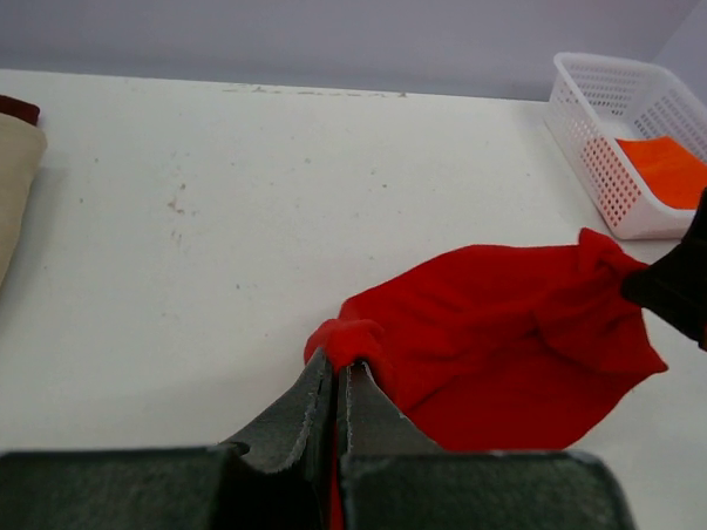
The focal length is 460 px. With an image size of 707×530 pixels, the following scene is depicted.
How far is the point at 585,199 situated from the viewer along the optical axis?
2.309 feet

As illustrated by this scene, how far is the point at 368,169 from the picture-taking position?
24.99 inches

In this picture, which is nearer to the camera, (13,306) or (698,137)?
(13,306)

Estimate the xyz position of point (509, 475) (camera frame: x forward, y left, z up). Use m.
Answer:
(0.032, -0.011, -0.015)

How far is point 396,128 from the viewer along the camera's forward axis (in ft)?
2.298

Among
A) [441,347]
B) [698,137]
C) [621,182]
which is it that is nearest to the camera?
[441,347]

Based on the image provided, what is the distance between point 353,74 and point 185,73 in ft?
0.831

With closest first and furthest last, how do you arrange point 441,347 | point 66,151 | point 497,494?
point 497,494, point 441,347, point 66,151

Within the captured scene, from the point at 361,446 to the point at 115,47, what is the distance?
28.07 inches

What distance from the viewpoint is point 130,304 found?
1.486 feet

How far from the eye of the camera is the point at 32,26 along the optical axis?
0.582 metres

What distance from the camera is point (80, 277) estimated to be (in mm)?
458

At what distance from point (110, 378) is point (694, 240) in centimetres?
46.1

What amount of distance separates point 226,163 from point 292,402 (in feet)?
1.754

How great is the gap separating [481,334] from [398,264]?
0.579ft

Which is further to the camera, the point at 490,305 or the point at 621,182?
the point at 621,182

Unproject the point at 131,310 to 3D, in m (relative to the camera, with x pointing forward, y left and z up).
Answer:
(0.450, 0.216, -0.044)

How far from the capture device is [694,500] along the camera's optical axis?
0.456 metres

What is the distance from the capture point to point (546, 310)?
1.222 feet

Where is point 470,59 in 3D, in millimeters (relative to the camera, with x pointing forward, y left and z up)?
(761, -196, 344)

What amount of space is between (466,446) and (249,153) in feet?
1.453

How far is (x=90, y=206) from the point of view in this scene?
0.507 meters

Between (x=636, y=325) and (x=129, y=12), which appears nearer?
(x=636, y=325)
